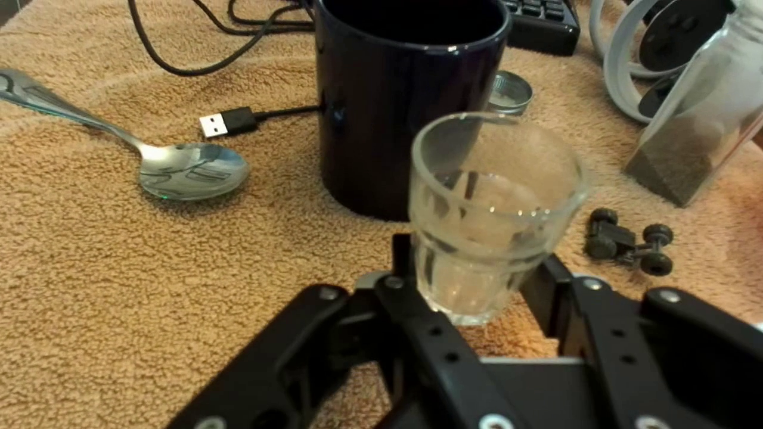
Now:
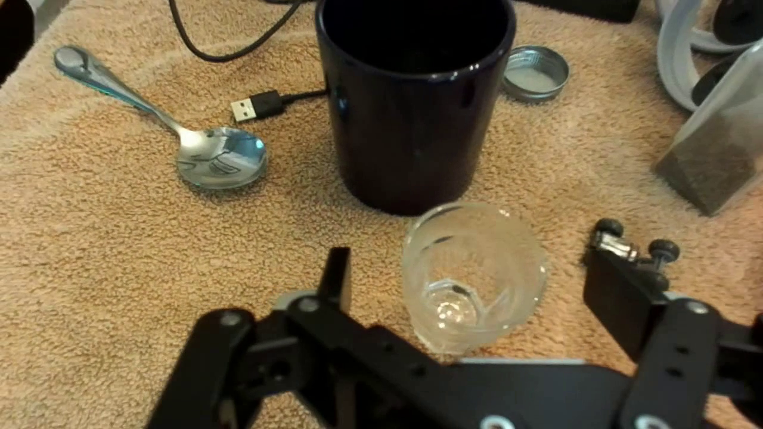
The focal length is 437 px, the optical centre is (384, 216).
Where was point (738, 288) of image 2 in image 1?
[726, 268]
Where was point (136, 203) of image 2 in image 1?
[89, 223]
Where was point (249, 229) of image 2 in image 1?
[230, 242]
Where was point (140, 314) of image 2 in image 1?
[99, 345]
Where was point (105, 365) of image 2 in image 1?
[52, 412]
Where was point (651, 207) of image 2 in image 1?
[633, 200]
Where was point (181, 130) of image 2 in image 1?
[142, 146]
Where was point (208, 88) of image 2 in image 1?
[169, 108]
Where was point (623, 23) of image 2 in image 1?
[565, 56]
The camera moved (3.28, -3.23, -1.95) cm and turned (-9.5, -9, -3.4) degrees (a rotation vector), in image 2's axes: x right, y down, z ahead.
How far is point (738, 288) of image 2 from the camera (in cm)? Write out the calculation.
Match in image 1: (726, 268)
Lens distortion: small
Corrected for the turn = (726, 268) rotated by (9.5, 9, 3.4) degrees = (846, 223)
Parallax in x = 846 - 738 = 108 px
Pixels from centre = 846 - 384 = 462 px
Depth = (focal length × move right - pixels from centre × move ahead) / parallax = (437 × 3.28 - 462 × (-1.95)) / 108 = (1433.36 - (-900.9)) / 108 = 2334.26 / 108 = 21.6 cm
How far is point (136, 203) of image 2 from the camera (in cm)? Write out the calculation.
Match in image 1: (89, 223)
Lens distortion: small
Corrected for the turn = (89, 223) rotated by (9.5, 9, 3.4) degrees = (179, 138)
Parallax in y = 138 - 203 = -65 px
Pixels from centre = 138 - 216 = -78 px
Depth = (focal length × move down - pixels from centre × move ahead) / parallax = (437 × (-3.23) - (-78) × (-1.95)) / (-65) = (-1411.51 - 152.1) / (-65) = -1563.61 / (-65) = 24.1 cm
